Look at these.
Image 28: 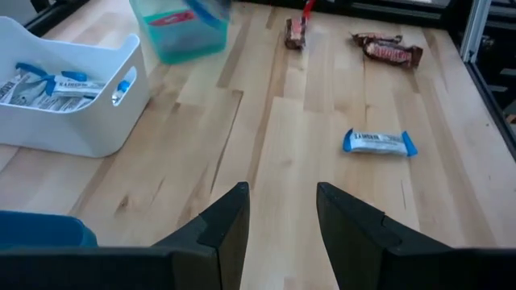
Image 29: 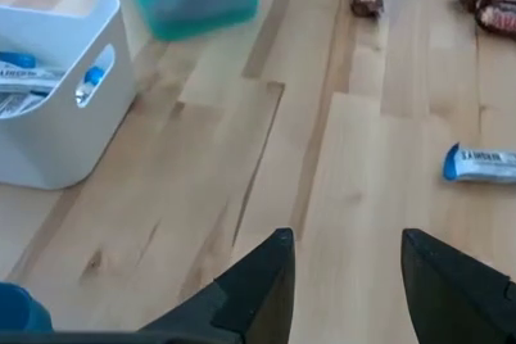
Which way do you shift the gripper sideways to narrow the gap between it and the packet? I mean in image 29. right
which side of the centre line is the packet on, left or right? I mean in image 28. right
